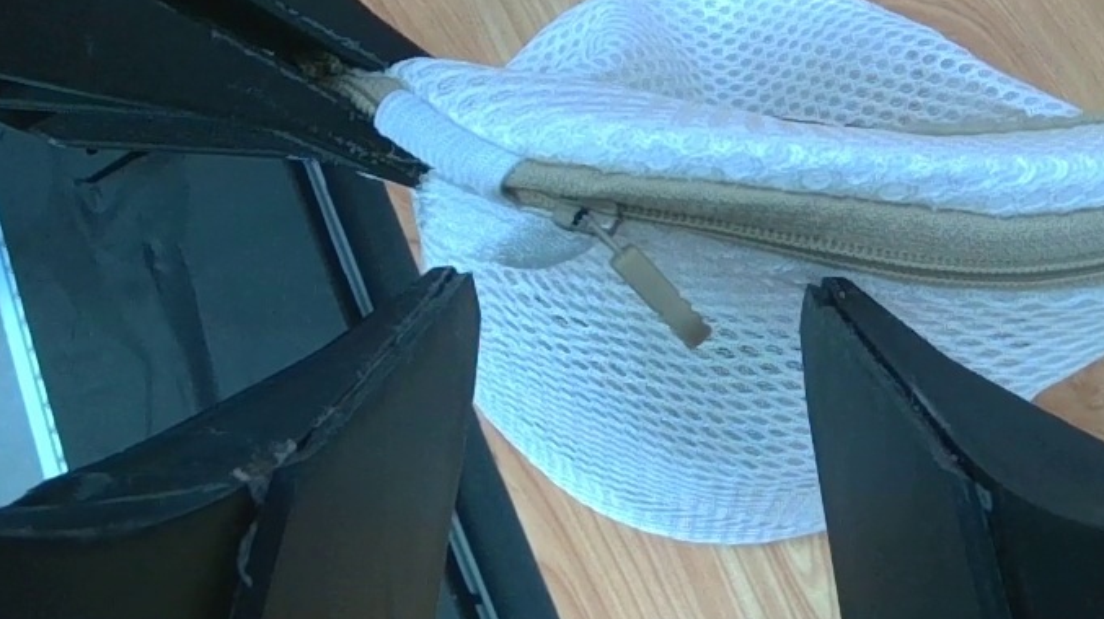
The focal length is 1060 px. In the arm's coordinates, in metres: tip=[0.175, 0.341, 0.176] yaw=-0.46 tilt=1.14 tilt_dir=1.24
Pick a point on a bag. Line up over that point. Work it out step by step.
Bag: pixel (734, 142)
Spot straight below the gripper: (793, 364)
Error right in the image ≈ 0.015 m, after correcting for the viewing angle (in raw pixels, the point is left of the landing spot)
Error up in the image ≈ 0.021 m
Image right, in the arm's axes = (cos(yaw), sin(yaw)) = (cos(-0.46), sin(-0.46)) = (0.896, -0.444)
Image up, in the arm's axes = (-sin(yaw), cos(yaw)) = (0.444, 0.896)
Move = error right × image right + error up × image up = 0.015 × (0.896, -0.444) + 0.021 × (0.444, 0.896) = (0.023, 0.012) m
Target = tip + move = (0.175, 0.341) + (0.023, 0.012) = (0.198, 0.353) m
Distance to move = √(0.023² + 0.012²) = 0.026 m
Already lined up (within 0.02 m)? 0.026 ≥ 0.02, so no
